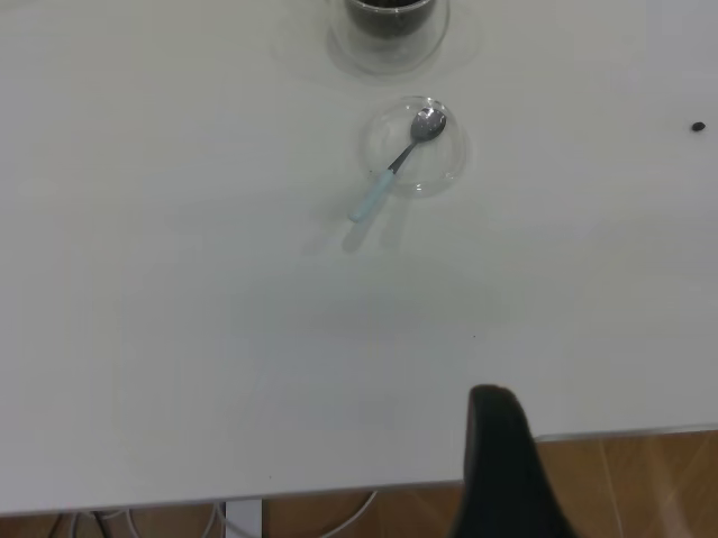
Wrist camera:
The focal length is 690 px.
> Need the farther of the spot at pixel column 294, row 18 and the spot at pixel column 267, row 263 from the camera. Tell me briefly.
the spot at pixel column 294, row 18
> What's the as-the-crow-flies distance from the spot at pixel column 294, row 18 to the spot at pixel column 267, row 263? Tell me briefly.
Best guess: 9.7in.
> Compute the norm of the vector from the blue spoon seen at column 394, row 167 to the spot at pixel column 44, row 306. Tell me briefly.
Estimated: 11.1in.
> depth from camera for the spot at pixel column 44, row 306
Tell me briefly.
I'd say 20.0in.
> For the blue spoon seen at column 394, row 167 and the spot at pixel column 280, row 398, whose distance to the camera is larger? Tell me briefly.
I think the blue spoon seen at column 394, row 167.
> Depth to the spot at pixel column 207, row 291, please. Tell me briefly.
That's 20.1in.
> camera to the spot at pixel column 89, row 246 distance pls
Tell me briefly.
Looks like 20.8in.
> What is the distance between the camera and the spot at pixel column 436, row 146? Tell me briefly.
It's about 22.1in away.
